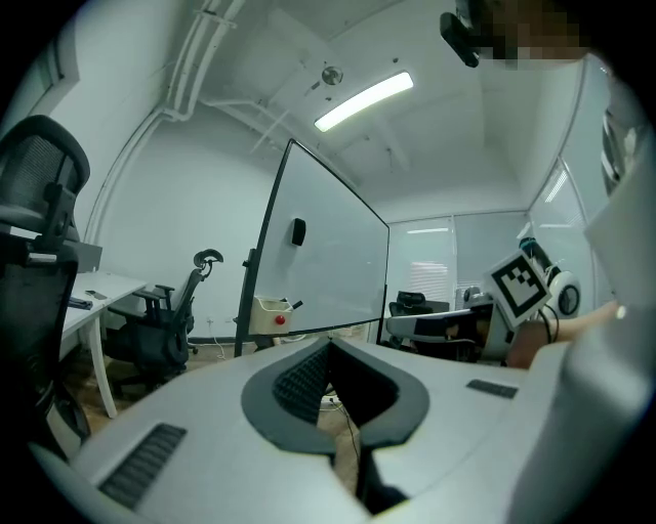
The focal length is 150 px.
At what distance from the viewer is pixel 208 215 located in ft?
5.687

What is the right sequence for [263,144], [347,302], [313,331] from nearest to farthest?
[313,331] < [347,302] < [263,144]

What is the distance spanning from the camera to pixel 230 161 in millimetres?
1876

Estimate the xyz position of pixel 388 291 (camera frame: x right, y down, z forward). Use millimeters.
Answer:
(1040, 504, 2525)

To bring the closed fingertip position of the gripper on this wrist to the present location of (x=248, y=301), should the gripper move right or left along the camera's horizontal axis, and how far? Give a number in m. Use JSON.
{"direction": "left", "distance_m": 0.288}

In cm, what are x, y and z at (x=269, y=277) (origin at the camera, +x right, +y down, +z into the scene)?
(-22.6, 6.2, 56.8)

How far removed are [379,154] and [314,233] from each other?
285.8 cm

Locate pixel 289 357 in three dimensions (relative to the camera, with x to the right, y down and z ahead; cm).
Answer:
(-2.1, 5.2, 7.5)

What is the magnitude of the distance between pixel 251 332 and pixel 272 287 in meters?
0.185

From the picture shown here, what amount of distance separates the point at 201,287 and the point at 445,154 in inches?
178.36

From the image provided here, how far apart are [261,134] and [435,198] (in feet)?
10.824

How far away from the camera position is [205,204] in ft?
5.538

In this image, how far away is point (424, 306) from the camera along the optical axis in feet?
4.995

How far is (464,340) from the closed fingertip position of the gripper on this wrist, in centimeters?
14.4

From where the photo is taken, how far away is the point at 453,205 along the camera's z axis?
2057 mm

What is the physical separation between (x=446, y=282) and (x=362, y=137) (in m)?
2.790

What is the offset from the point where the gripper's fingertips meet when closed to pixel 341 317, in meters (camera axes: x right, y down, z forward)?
(0.074, 0.282, 0.783)

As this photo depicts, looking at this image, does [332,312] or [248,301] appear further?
[332,312]

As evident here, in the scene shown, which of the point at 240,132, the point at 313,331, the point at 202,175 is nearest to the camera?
the point at 313,331

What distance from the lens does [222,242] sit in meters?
1.905

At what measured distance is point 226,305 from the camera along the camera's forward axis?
1940 mm

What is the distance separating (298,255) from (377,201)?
289.8cm

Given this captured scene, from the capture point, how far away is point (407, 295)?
1619mm

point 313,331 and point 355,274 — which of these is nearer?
point 313,331

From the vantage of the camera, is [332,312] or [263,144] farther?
[263,144]

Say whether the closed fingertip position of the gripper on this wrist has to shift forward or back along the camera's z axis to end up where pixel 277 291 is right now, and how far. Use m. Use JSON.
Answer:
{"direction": "forward", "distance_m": 0.482}

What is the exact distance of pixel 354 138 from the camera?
2.328 m
